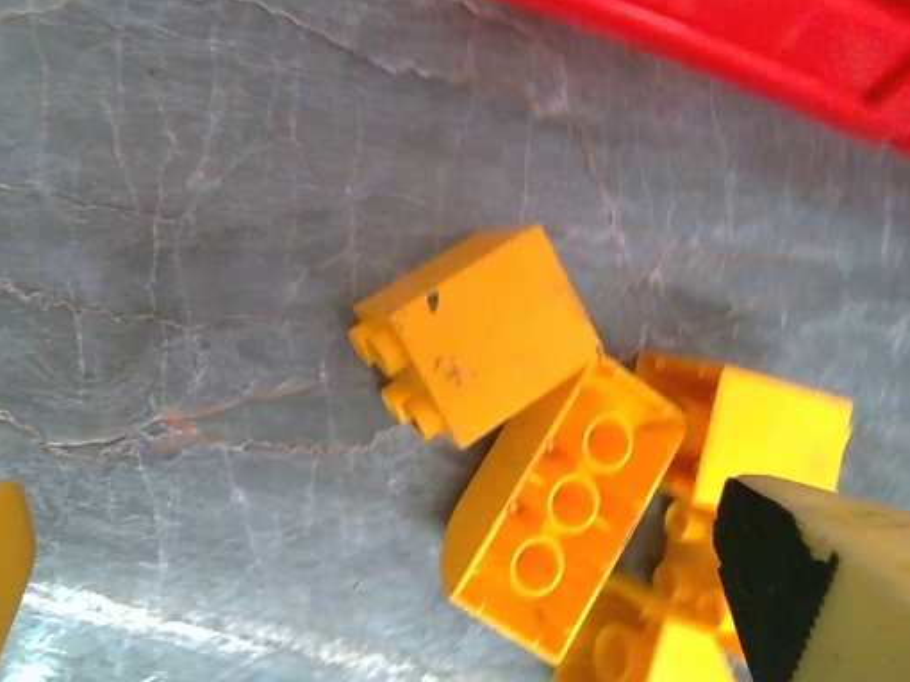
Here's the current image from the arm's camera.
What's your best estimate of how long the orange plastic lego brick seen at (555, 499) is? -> 6.3 cm
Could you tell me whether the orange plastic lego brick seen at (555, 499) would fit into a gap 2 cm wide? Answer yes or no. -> No
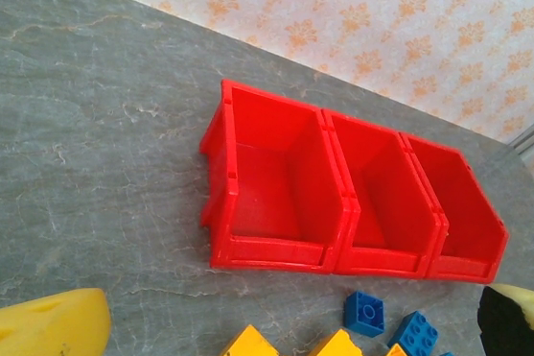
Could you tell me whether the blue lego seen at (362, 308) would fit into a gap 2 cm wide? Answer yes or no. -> No
